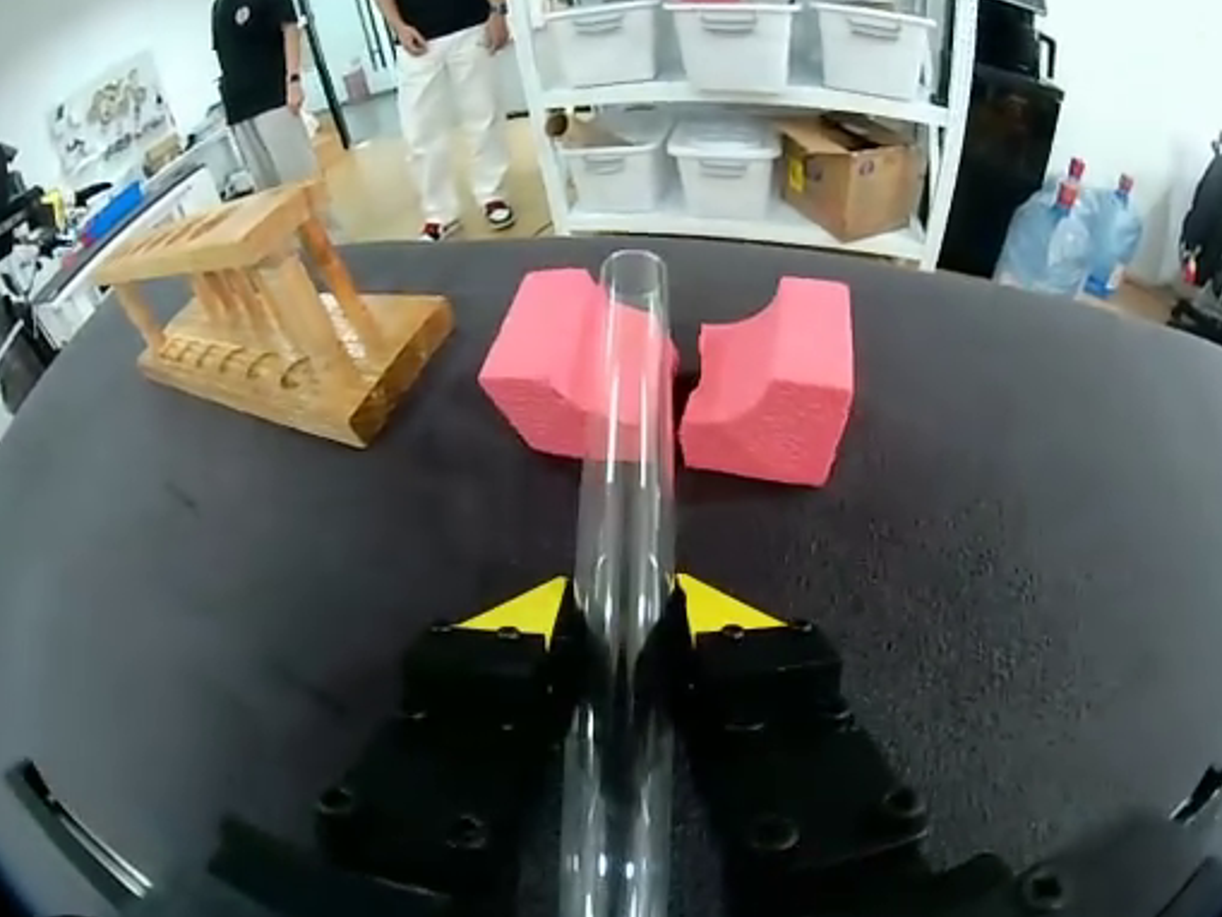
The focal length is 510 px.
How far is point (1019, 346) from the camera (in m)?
0.160
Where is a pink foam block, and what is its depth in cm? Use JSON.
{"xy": [767, 416], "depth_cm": 11.9}
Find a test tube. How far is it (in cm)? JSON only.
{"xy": [615, 805], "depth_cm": 8.2}
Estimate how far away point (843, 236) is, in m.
1.272
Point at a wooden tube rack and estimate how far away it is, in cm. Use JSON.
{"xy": [265, 344], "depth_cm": 18.5}
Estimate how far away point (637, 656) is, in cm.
10.0
